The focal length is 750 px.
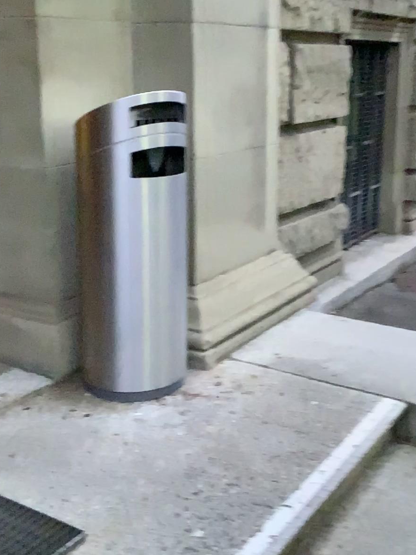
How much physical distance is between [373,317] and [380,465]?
7.10 ft

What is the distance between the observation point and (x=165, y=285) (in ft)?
8.48

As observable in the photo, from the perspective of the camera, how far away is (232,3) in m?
2.87

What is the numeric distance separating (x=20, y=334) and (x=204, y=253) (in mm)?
745

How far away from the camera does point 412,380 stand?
9.03ft

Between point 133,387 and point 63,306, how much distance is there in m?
0.41

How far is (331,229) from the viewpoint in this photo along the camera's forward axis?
479 cm

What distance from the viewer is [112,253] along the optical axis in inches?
97.5

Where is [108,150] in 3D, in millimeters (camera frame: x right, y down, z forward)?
(-315, -402, 2389)

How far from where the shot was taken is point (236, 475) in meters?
2.18

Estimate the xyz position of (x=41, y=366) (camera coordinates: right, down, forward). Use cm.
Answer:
(-60, 32, 280)

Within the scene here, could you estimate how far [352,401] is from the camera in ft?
8.65

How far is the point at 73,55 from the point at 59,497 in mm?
1485

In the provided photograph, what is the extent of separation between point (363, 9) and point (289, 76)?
40.3 inches

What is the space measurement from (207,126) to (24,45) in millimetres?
722

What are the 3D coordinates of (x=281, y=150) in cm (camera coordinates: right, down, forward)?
(40, -69, 404)

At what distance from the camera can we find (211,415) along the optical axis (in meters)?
2.54

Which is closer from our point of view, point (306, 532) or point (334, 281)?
point (306, 532)

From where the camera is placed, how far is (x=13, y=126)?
271cm
